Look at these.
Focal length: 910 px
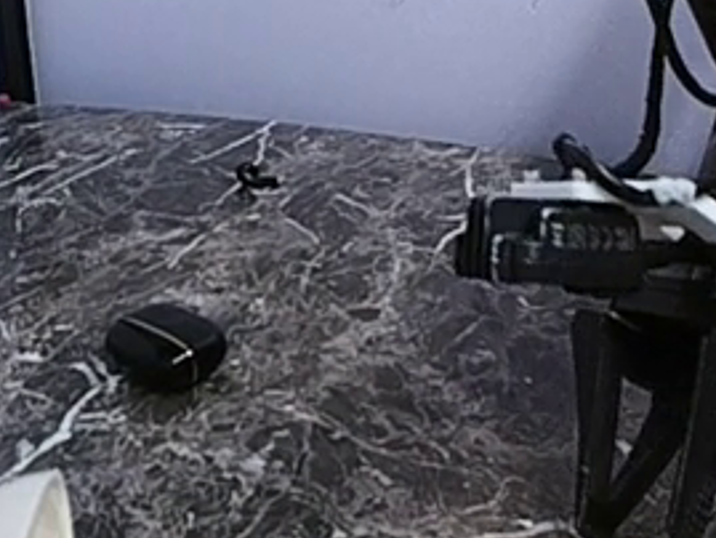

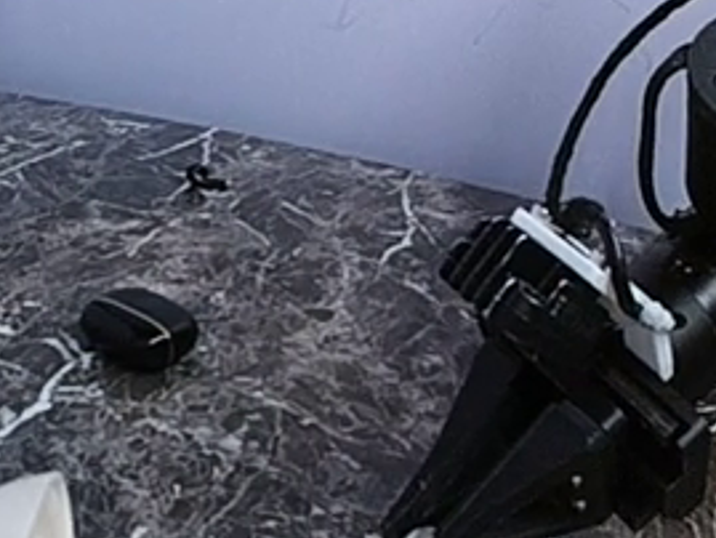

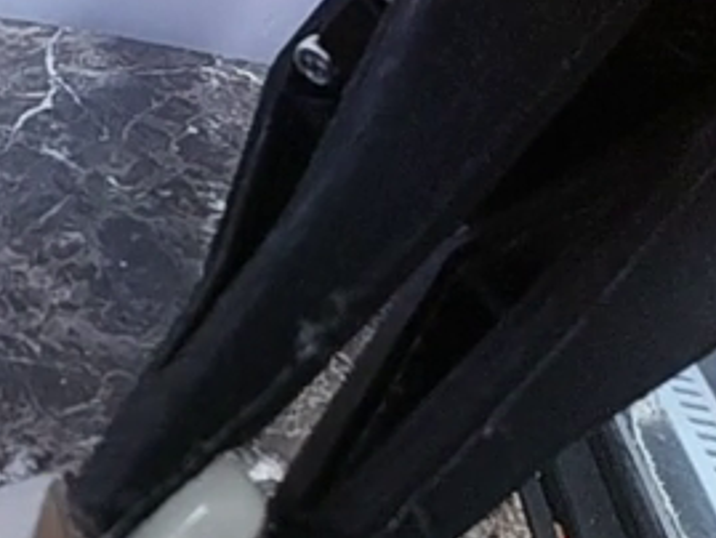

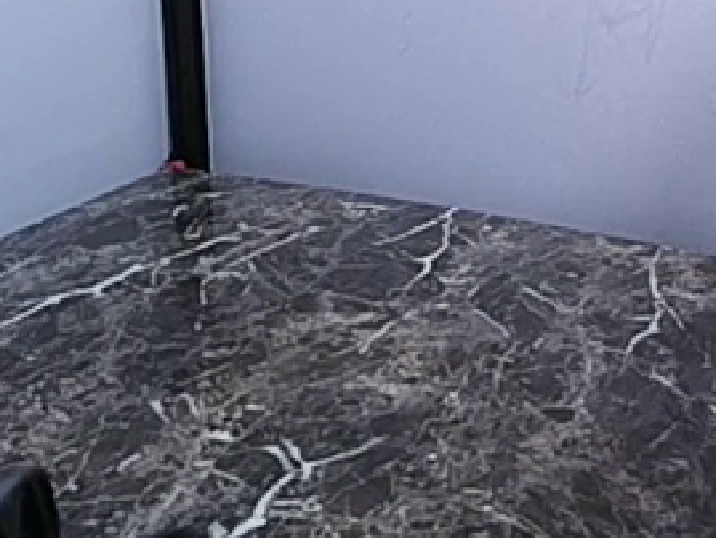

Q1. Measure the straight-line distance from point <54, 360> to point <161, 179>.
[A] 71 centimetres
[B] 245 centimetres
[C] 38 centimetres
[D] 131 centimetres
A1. C

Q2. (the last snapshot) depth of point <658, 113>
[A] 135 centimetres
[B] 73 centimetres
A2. B

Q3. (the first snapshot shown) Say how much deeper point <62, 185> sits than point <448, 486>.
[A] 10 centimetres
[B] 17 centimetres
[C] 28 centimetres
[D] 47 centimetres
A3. C

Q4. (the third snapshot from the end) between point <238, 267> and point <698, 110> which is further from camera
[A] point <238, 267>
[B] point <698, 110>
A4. A

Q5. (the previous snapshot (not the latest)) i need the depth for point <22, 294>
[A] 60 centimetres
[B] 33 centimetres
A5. B

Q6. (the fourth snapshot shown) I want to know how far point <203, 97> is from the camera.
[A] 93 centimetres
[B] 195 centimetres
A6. A

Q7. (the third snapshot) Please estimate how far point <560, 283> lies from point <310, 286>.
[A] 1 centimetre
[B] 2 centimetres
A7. B

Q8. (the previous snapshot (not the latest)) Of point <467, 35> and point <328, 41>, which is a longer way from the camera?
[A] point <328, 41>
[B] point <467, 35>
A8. A

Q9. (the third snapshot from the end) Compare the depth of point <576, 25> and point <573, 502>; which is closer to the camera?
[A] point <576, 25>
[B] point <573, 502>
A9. B

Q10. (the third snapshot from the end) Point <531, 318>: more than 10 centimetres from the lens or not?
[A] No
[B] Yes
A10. B

